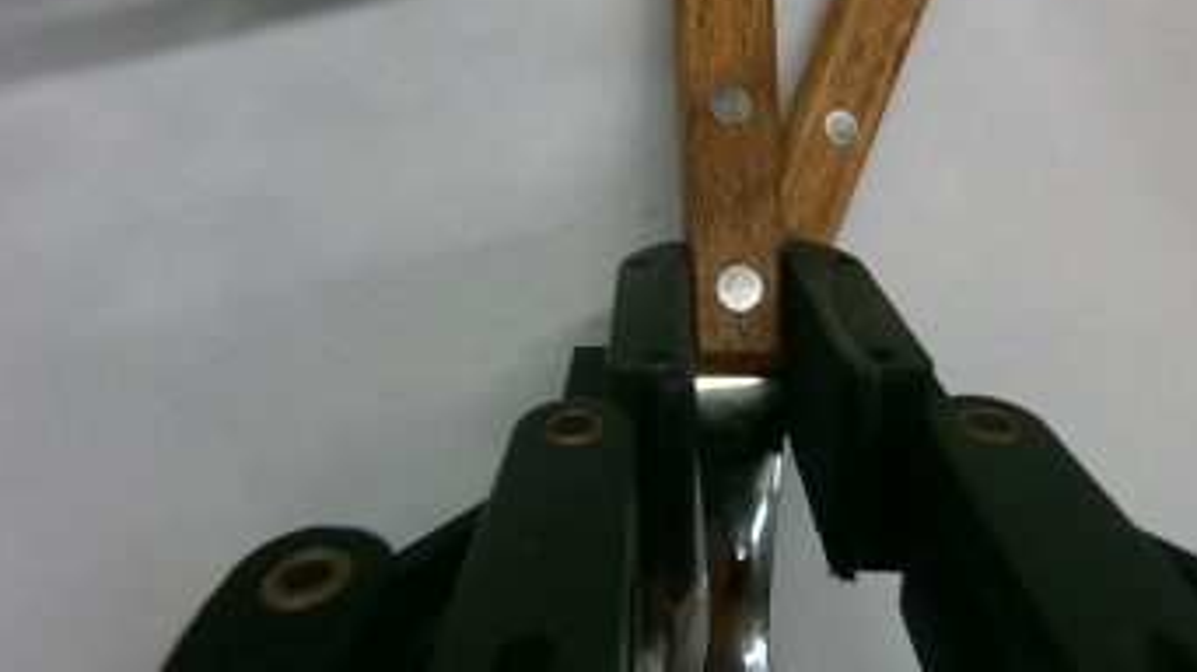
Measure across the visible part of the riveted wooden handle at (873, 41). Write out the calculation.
Real size ≈ 1.4 cm
Edges: (827, 24), (906, 54)
Size in pixels = √((906 - 827)² + (54 - 24)²) = 85 px
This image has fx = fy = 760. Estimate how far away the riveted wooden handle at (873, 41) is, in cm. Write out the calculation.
Depth = focal length × real size / size in pixels = 760 × 1.4 / 85 = 12.5 cm
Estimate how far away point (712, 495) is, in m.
0.09
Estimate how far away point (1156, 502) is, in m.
0.14
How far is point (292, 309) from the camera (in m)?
0.10
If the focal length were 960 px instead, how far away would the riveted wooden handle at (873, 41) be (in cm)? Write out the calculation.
Depth = focal length × real size / size in pixels = 960 × 1.4 / 85 = 15.8 cm
